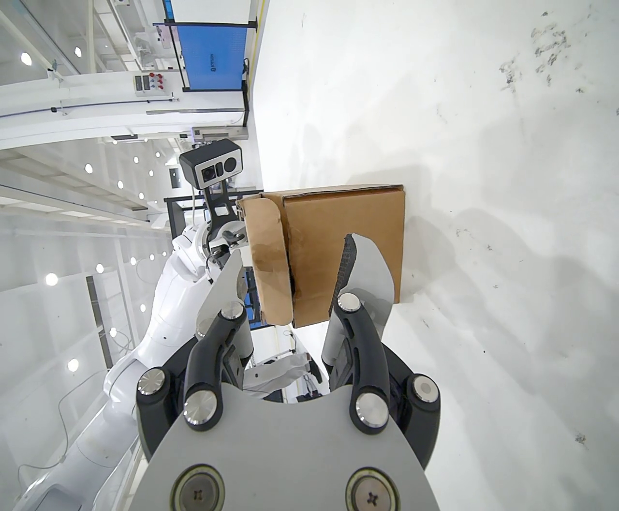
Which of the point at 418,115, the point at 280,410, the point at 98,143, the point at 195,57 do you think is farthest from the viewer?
the point at 98,143

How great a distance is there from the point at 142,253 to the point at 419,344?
6.295 m

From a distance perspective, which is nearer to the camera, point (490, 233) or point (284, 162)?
point (490, 233)

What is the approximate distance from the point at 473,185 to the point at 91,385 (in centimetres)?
547.6

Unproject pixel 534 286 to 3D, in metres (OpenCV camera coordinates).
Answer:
(0.097, 0.012, 0.083)

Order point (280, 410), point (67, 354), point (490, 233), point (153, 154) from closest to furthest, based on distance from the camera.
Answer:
point (280, 410)
point (490, 233)
point (67, 354)
point (153, 154)

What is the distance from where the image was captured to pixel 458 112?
0.329 feet

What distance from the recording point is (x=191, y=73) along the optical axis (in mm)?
3239

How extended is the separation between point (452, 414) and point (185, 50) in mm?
4164

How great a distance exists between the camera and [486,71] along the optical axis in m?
0.084

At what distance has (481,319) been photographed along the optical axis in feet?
0.352

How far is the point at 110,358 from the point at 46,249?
217.2cm

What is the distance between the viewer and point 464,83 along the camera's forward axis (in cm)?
9.4

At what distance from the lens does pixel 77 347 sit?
3.749m

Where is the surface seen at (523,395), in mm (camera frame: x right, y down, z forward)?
(103, 61, 90)

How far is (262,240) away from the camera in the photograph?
12.8 centimetres

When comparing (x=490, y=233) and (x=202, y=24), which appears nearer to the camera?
(x=490, y=233)

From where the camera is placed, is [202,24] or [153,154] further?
[153,154]

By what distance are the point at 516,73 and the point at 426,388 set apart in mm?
118

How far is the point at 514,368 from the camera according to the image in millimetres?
94

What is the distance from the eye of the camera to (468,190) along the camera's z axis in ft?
0.340

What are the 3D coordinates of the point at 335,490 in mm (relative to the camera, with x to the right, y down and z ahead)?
(10, 49, 46)

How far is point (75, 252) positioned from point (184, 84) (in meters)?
3.379
